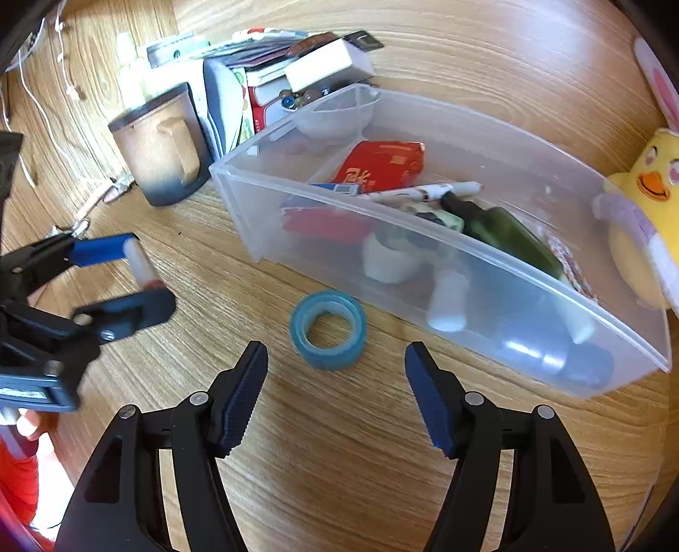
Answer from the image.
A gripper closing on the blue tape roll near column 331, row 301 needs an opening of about 0.038 m.
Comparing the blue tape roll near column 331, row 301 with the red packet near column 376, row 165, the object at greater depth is the red packet.
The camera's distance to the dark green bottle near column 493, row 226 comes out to 0.117 m.
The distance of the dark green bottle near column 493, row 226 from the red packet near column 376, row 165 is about 0.099 m.
